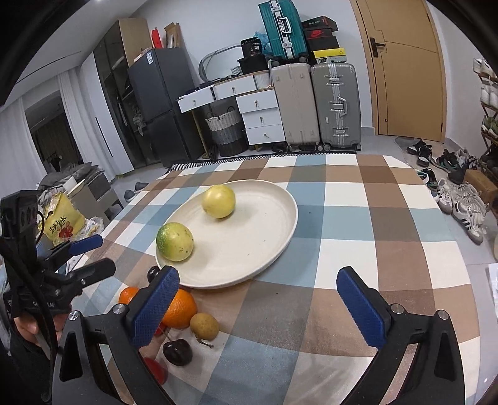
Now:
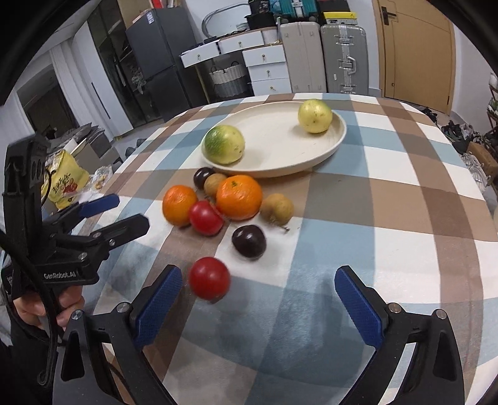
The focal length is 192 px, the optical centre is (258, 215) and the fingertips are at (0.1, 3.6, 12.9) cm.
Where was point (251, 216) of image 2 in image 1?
[182, 328]
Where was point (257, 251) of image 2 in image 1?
[183, 362]
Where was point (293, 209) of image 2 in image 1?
[218, 328]
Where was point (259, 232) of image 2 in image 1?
[186, 346]
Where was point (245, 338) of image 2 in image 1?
out of view
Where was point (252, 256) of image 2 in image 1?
[178, 364]
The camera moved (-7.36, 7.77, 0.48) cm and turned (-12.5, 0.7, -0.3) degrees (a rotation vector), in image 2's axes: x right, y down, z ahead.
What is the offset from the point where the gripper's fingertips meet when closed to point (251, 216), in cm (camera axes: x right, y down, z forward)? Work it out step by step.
Same point in image 1: (182, 328)
Lens distortion: too large to triangulate
Depth ≈ 18.1 cm
Right of the camera = (x - centre x) × depth / focal length = (251 - 258) × 18.1 / 192 = -0.7 cm
Down from the camera = (y - centre y) × depth / focal length = (216 - 215) × 18.1 / 192 = 0.1 cm
Offset = (right, down, depth) - fingertips = (-0.7, 0.1, 18.1) - (0.1, 3.6, 12.9) = (-0.8, -3.5, 5.2) cm
Between the fingers? no
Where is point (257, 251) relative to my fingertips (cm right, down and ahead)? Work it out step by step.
Same point in image 1: (183, 362)
Lens distortion: too large to triangulate
Depth ≈ 15.1 cm
Right of the camera = (x - centre x) × depth / focal length = (257 - 258) × 15.1 / 192 = -0.1 cm
Down from the camera = (y - centre y) × depth / focal length = (251 - 215) × 15.1 / 192 = 2.8 cm
Offset = (right, down, depth) - fingertips = (-0.1, 2.8, 15.1) - (0.1, 3.6, 12.9) = (-0.2, -0.8, 2.2) cm
Between the fingers? no
